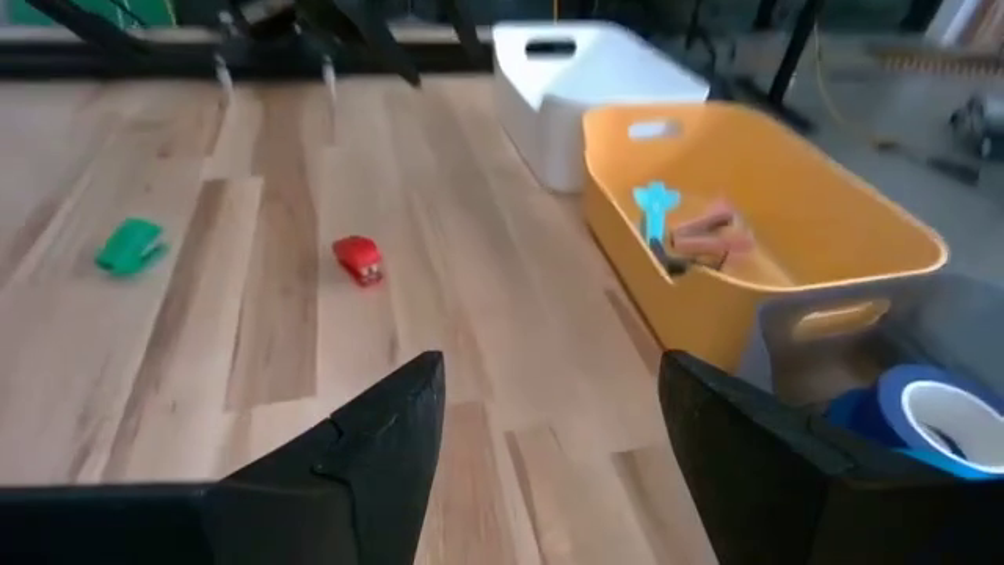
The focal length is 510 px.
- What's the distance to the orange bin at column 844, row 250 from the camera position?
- 31.0 centimeters
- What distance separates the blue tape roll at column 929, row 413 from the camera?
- 22.0 centimeters
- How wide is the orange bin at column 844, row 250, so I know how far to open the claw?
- 20.8 centimeters
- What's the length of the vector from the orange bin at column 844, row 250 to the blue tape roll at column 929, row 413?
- 12.0 centimeters
